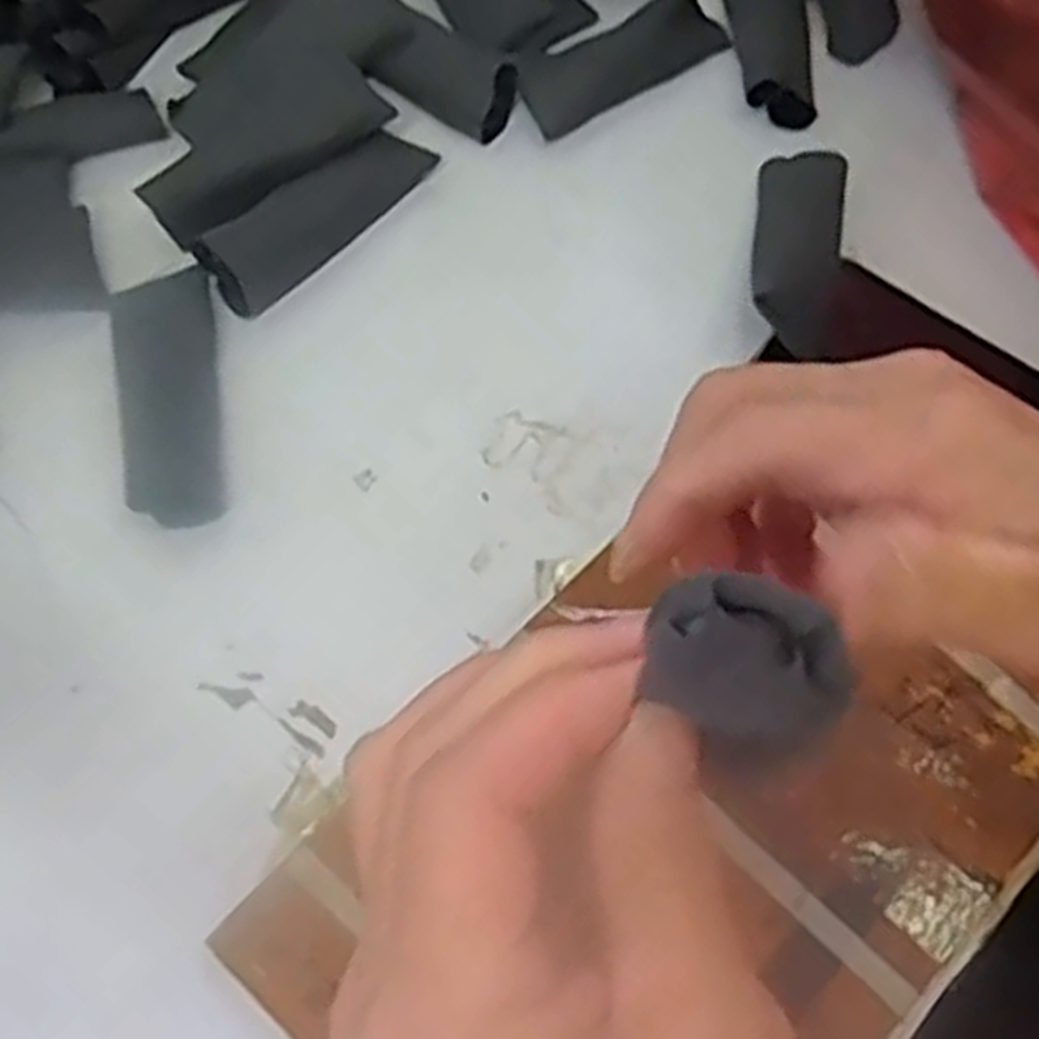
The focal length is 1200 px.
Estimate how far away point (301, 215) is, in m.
0.47
